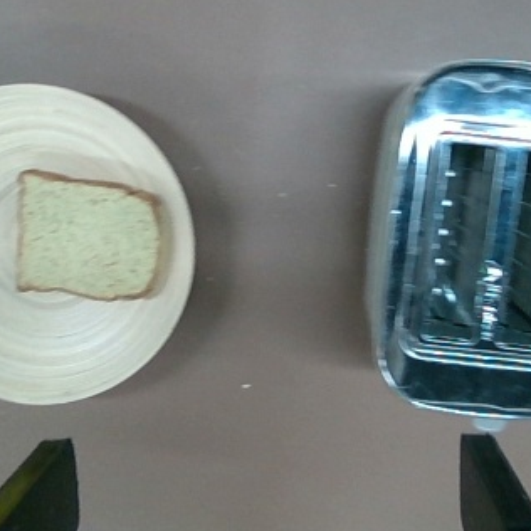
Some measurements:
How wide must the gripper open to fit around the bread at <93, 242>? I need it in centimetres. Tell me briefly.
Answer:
Roughly 14.1 centimeters.
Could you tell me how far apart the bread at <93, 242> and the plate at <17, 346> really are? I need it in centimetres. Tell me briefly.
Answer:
About 13.9 centimeters, straight-line.
